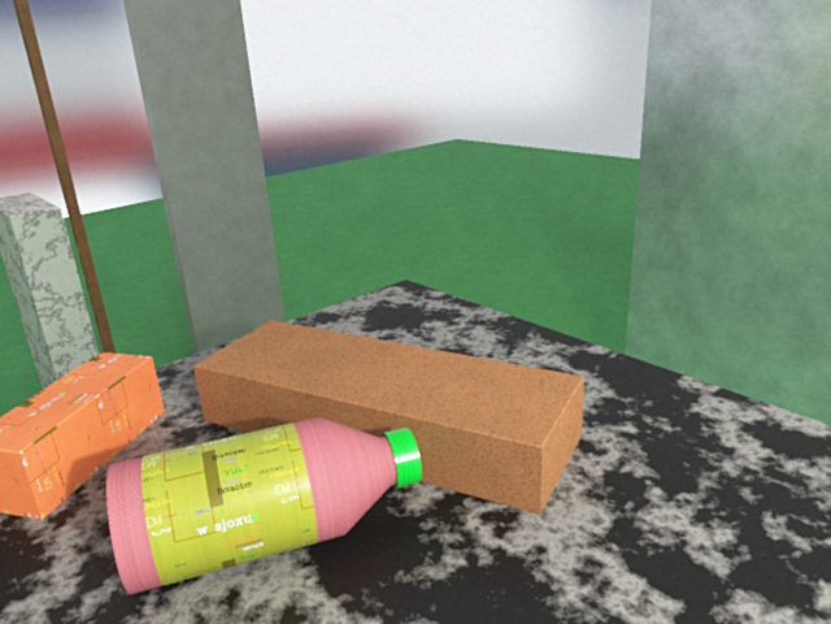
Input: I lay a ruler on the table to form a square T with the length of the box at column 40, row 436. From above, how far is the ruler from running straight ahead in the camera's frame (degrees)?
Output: 75°
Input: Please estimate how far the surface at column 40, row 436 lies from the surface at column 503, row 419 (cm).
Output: 25.8 cm
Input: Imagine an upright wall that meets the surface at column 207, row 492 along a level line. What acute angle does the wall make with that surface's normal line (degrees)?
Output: 43°
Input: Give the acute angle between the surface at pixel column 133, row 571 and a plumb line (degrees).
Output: 4°
